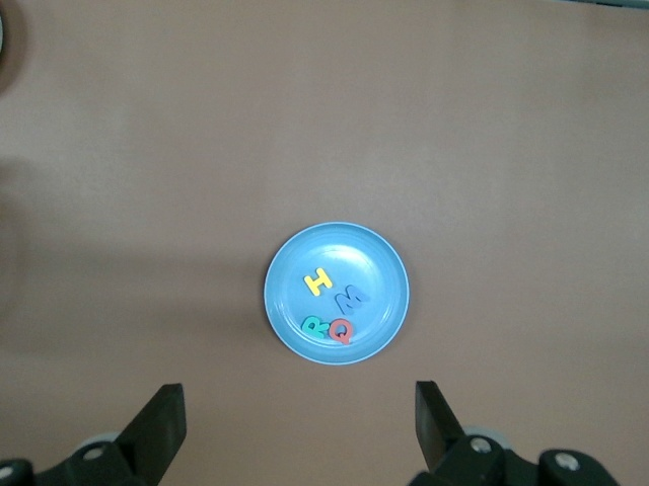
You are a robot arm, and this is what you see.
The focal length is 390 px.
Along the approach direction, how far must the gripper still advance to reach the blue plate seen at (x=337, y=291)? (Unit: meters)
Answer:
Around 0.383 m forward.
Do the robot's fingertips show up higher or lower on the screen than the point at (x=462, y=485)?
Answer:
The robot's fingertips are higher in the 2D image.
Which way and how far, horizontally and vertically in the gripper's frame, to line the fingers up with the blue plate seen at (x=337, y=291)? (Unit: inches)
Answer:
You'd move 1.1 in to the right and 2.0 in down.
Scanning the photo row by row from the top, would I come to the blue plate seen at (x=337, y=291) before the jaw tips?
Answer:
Yes.
